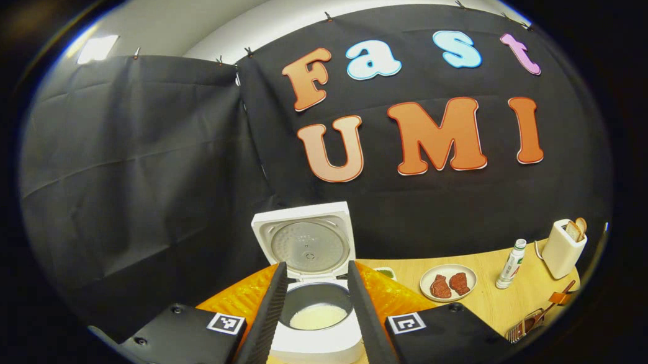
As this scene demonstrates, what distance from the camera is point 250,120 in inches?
40.73

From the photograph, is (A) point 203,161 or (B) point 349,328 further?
(A) point 203,161

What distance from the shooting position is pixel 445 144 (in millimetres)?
590

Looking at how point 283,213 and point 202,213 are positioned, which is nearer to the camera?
point 283,213

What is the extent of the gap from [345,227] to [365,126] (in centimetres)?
49.4

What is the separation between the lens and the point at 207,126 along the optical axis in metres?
0.799

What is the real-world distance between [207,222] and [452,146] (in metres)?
1.006

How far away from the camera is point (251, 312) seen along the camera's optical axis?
0.239ft

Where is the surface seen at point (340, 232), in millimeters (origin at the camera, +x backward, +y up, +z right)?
(-442, -133, 39)

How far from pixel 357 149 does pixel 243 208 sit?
0.627 meters

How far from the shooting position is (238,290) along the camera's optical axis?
9.4 cm

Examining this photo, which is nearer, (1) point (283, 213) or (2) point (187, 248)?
(1) point (283, 213)

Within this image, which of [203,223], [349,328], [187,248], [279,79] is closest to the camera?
[349,328]

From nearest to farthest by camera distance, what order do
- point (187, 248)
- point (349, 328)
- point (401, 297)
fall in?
1. point (401, 297)
2. point (349, 328)
3. point (187, 248)

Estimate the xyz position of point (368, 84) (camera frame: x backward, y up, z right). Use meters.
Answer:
(-0.689, 0.442, 0.181)

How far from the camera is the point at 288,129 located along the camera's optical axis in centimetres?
96.7

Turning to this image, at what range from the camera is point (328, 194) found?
3.054 ft

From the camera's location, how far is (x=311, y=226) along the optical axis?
1.449 ft

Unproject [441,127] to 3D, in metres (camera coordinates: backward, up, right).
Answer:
(-0.583, 0.215, 0.409)

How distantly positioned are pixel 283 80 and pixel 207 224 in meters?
0.873

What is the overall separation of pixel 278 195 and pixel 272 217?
27.19 inches

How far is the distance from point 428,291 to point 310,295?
376mm

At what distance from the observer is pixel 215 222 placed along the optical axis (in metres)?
0.753
